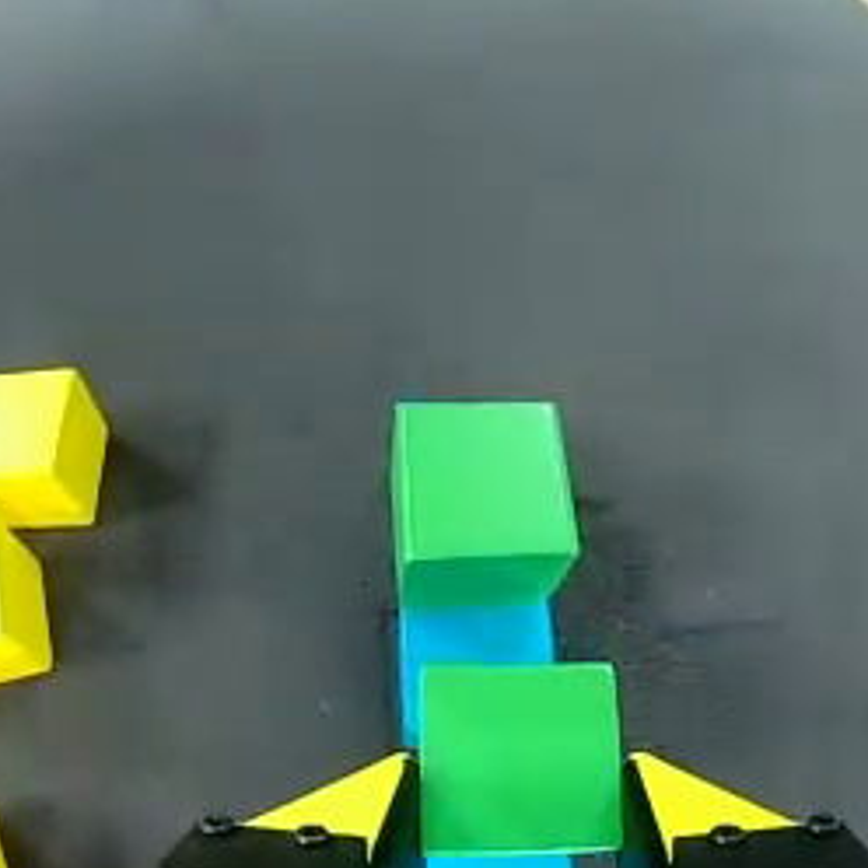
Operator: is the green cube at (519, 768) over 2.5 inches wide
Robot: No.
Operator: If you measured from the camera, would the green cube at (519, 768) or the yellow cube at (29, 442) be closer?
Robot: The green cube.
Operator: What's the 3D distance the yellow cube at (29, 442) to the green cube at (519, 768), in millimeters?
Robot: ~133 millimeters.
